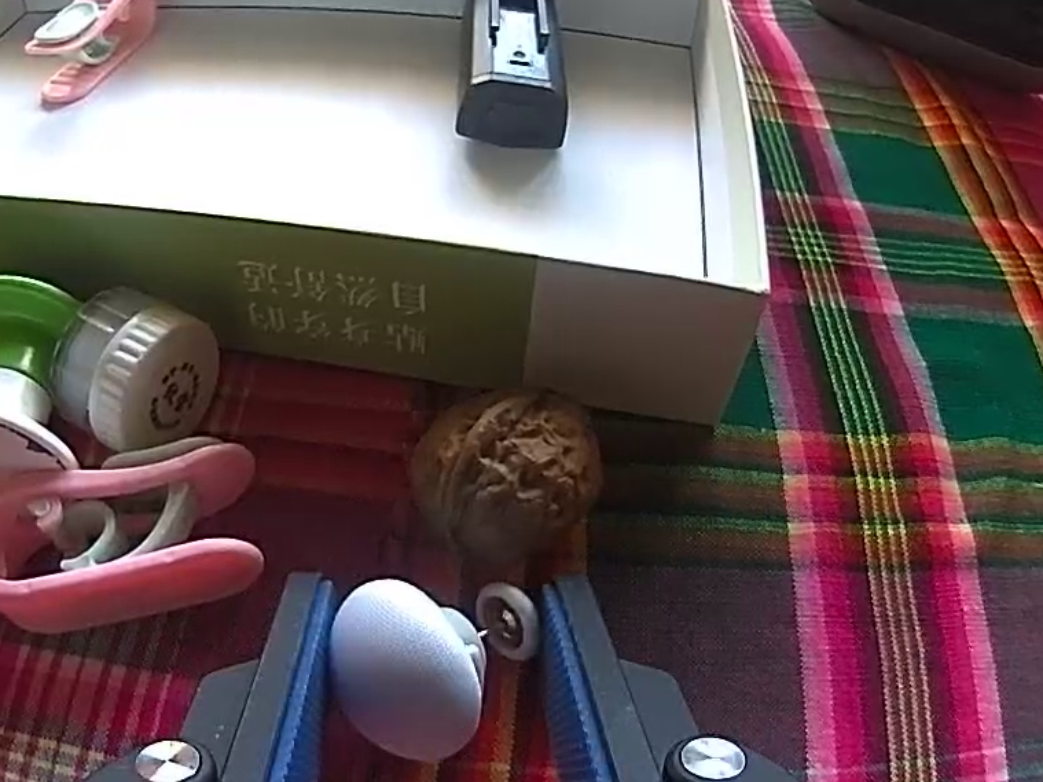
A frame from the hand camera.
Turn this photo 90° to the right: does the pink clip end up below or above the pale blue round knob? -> Above
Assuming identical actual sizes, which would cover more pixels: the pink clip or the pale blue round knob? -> The pale blue round knob
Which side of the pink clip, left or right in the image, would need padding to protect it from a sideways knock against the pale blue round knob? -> Right
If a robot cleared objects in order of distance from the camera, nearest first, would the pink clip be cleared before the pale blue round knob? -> No
